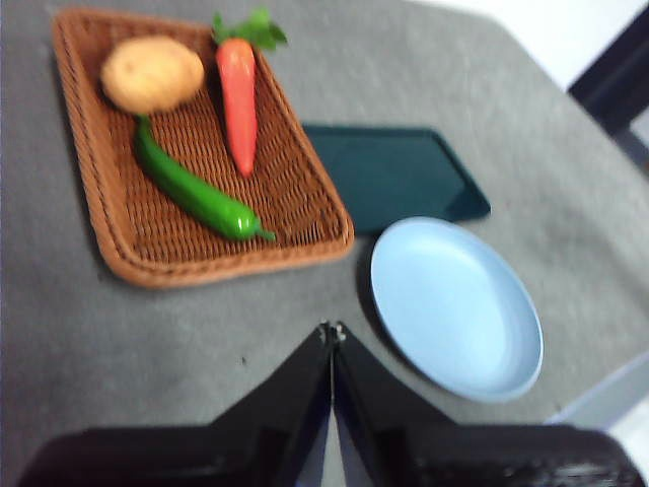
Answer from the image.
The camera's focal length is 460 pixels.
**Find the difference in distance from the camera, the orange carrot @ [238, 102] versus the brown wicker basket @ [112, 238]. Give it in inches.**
6.4 inches.

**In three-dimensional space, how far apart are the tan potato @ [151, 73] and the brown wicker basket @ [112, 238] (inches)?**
7.3 inches.

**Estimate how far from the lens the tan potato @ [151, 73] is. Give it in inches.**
15.7 inches.

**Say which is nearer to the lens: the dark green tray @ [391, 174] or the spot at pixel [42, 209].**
The spot at pixel [42, 209].

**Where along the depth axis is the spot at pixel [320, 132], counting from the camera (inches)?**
21.2 inches.

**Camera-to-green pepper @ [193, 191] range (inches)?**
14.5 inches.

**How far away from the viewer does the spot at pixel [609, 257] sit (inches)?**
26.1 inches.

